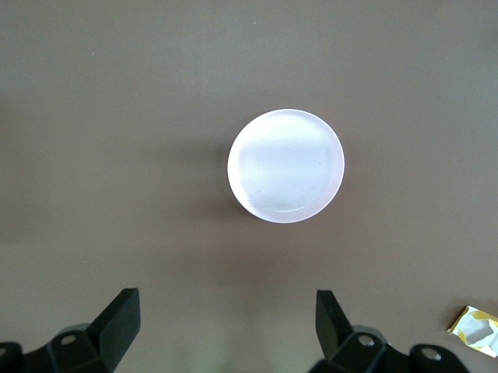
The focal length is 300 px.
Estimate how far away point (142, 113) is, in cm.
46.3
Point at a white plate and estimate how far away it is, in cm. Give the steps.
Position in the image: (285, 158)
Edge pixels: (244, 207), (327, 124)
Size in pixels = √((327 − 244)² + (207 − 124)²) = 117 px
Real size ≈ 18.4 cm
Depth = focal length × real size / size in pixels = 300 × 18.4 / 117 = 47.2 cm
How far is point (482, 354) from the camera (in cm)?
61.7
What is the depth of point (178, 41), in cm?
43.6
